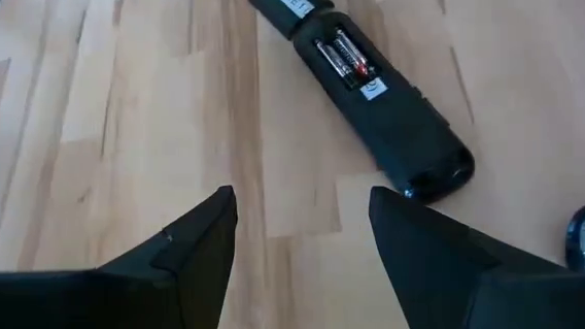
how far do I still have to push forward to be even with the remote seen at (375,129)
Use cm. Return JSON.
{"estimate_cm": 7.9}
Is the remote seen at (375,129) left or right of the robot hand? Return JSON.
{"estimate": "right"}
